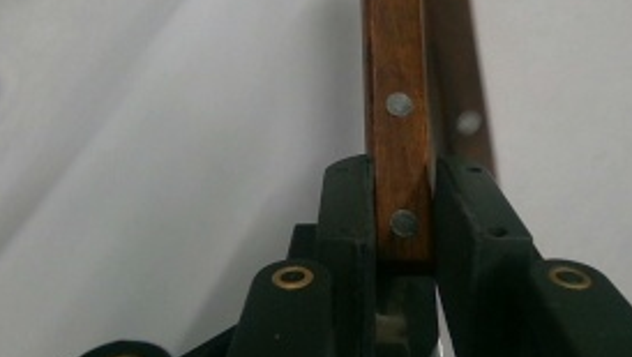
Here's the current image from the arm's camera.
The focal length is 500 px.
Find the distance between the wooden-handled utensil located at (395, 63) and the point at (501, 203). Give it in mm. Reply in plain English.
A straight line from the wooden-handled utensil located at (395, 63) to the point at (501, 203) would be 34 millimetres long.
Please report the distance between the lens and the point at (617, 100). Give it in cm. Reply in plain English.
The estimated depth of the point at (617, 100) from the camera is 14.7 centimetres.
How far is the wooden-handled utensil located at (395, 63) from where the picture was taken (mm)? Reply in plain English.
In this image, the depth of the wooden-handled utensil located at (395, 63) is roughly 96 millimetres.
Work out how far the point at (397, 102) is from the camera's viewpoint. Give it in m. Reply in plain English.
From where the picture was taken, the point at (397, 102) is about 0.094 metres away.
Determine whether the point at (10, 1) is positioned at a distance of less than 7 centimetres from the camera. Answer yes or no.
No.
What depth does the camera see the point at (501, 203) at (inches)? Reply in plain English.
From the viewpoint of this photo, the point at (501, 203) is 3.1 inches away.
